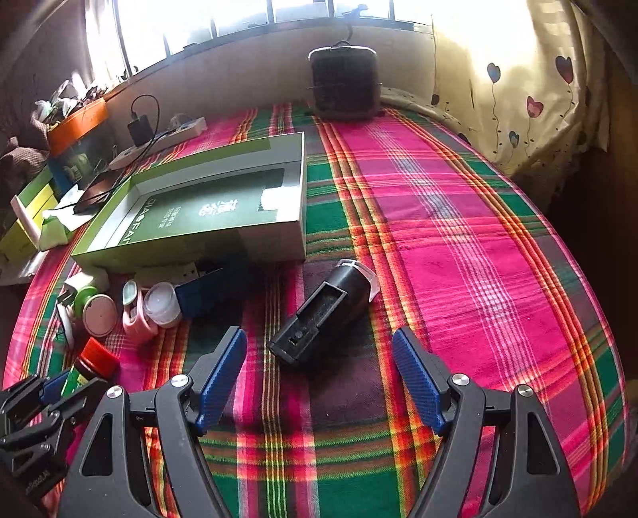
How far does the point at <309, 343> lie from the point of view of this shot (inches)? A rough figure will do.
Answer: About 4 inches.
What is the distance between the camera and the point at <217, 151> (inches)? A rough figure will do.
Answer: About 9 inches.
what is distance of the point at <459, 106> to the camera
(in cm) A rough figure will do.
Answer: About 40 centimetres.
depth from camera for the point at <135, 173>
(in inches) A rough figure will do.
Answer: About 14 inches.
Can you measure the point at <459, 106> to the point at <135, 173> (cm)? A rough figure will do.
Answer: About 70 centimetres.
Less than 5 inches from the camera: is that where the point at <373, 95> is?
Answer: Nope.
